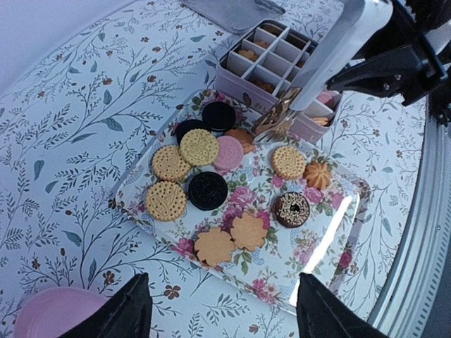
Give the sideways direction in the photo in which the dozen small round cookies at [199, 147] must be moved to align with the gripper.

Right.

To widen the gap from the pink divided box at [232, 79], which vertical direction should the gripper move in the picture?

Down.

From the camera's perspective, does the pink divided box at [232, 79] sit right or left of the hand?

Right.

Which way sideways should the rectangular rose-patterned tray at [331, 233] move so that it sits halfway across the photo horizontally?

Left.

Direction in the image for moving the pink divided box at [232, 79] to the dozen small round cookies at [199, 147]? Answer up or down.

Down.

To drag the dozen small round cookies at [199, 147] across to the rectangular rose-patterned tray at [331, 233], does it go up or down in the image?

Down.

